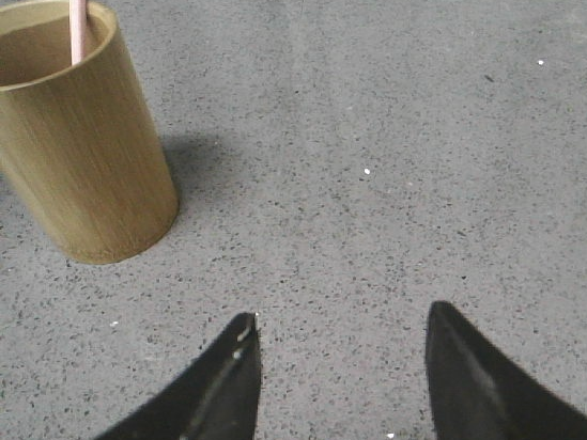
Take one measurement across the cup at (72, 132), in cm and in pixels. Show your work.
Real size ~ 14.6 cm
Opposite edges: (29, 1), (114, 260)
Size in pixels = sqrt((114 - 29)**2 + (260 - 1)**2) = 273 px
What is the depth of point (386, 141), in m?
0.393
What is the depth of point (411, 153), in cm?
38.4
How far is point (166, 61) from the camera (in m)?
0.463
